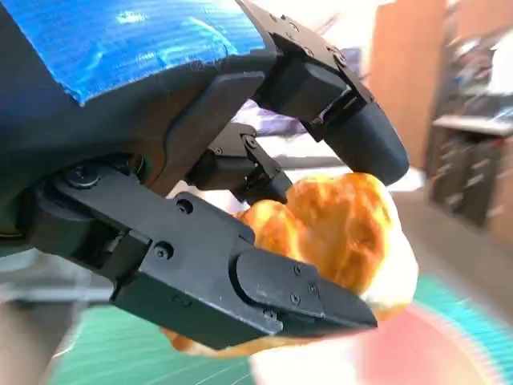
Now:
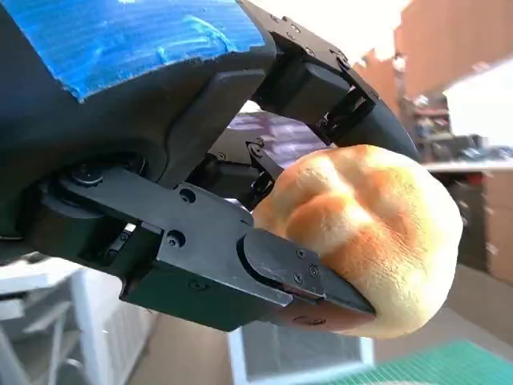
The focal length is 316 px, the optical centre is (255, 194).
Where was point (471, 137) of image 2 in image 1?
[508, 97]
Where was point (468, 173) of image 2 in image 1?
[489, 135]
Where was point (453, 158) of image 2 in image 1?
[484, 113]
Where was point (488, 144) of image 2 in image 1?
out of view
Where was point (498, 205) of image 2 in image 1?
[512, 171]
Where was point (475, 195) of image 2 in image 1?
[492, 157]
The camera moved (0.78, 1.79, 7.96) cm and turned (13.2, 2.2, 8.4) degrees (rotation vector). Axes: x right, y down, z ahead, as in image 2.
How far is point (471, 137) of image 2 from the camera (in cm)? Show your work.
Match in image 1: (508, 97)
Lens distortion: small
With the camera's turn undone = (508, 97) rotated by (-13.2, -2.2, -8.4) degrees = (466, 142)
Parallax in x = 466 - 471 = -5 px, too small to triangulate
Estimated depth ≈ 250.2 cm
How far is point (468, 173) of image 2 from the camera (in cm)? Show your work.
Match in image 1: (489, 135)
Lens distortion: small
With the camera's turn undone = (489, 135) rotated by (-13.2, -2.2, -8.4) degrees = (460, 178)
Parallax in x = 460 - 468 = -8 px, too small to triangulate
Estimated depth ≈ 231.9 cm
